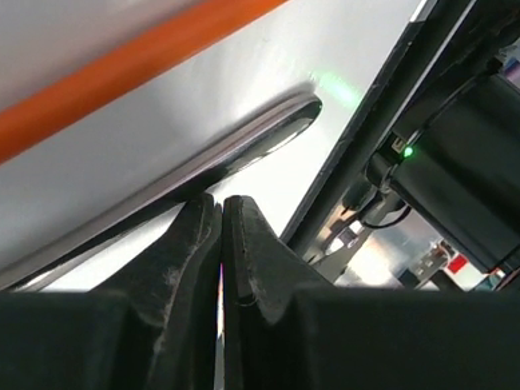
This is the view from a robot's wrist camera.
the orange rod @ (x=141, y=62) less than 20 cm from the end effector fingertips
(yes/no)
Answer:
Yes.
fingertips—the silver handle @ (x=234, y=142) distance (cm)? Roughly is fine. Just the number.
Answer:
2
